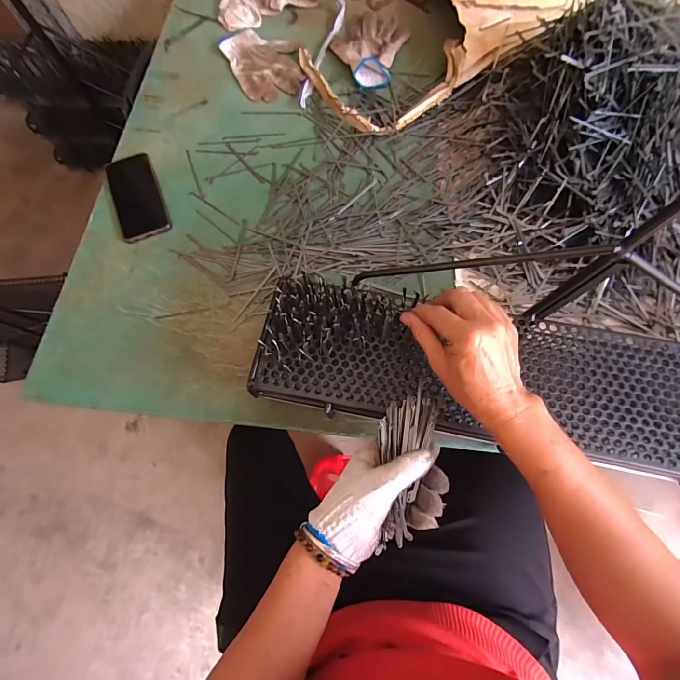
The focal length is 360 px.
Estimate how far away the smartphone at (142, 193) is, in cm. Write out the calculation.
Opposite edges: (123, 158), (150, 237)
Real size parallel to the image plane ≈ 13.5 cm
Apparent size = √((150 − 123)² + (237 − 158)²) = 83 px
Depth = focal length × real size / apparent size = 360 × 13.5 / 83 = 58.6 cm
